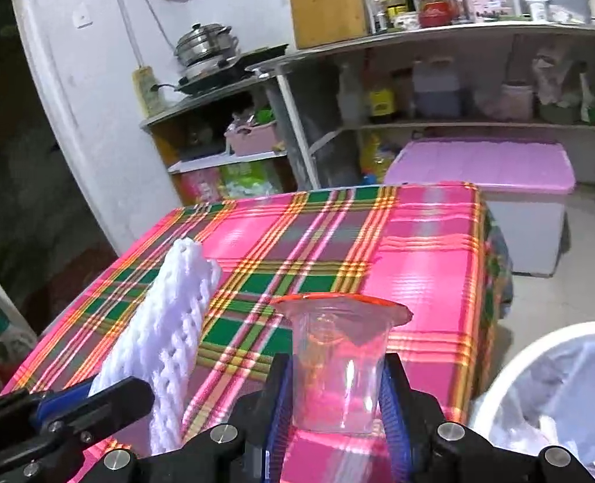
### Please tell me the depth of the spot at (459, 104) as seen from the camera. Give it in cm. Answer in JSON.
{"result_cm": 105.4}

### Please tell me the depth of the spot at (283, 60) as seen from the camera. Give it in cm. Answer in JSON.
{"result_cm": 97.8}

### Please tell me the depth of the spot at (312, 74) as seen from the camera. Give it in cm. Answer in JSON.
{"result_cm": 119.0}

